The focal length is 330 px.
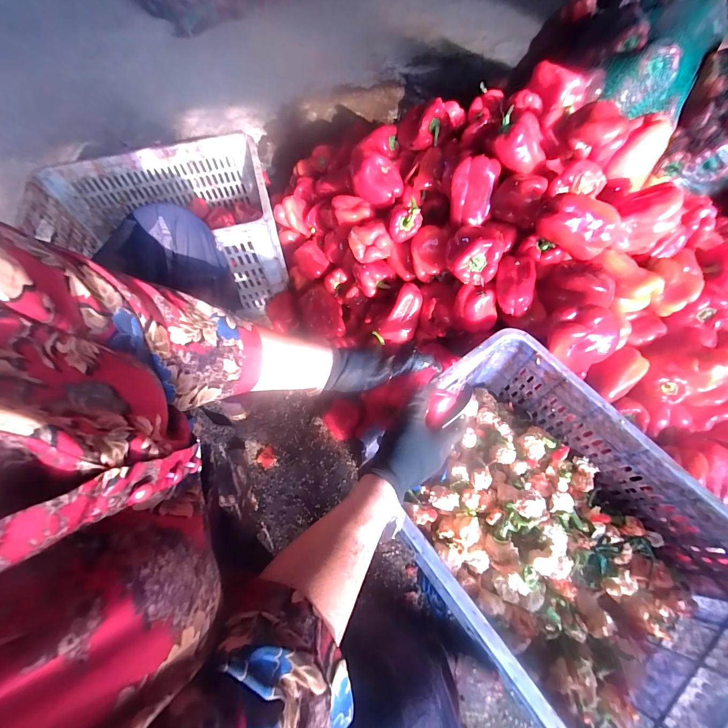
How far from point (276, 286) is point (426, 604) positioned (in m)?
0.762

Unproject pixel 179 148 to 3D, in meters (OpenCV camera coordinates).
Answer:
(-0.443, -0.517, 0.785)

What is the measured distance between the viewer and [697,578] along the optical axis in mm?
520

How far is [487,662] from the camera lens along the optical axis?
1.809ft

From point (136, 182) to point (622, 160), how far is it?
105.0 cm

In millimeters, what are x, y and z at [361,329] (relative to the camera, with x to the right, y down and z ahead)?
(-6, -83, 784)

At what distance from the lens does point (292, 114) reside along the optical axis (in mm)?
1320

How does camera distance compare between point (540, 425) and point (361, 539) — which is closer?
point (361, 539)

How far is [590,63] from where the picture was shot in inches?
30.53

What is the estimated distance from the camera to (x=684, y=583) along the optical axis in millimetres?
535

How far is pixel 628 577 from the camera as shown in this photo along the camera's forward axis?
52.3 cm

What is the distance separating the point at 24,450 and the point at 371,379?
0.323 meters

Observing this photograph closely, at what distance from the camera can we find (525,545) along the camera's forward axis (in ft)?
1.705

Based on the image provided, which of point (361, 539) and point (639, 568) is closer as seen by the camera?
point (361, 539)

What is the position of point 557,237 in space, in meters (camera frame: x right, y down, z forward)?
(0.314, -0.206, 0.531)

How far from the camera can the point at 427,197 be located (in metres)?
0.723

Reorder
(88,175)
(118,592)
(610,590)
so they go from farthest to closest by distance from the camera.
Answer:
1. (88,175)
2. (610,590)
3. (118,592)

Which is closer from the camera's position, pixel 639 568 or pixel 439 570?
pixel 439 570

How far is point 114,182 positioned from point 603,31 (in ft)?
4.215

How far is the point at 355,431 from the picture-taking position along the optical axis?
0.681 meters

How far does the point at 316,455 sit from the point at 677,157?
3.702 ft

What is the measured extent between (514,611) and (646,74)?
3.716 ft

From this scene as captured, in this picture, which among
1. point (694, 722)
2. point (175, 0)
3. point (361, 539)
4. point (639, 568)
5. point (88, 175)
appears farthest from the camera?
point (175, 0)
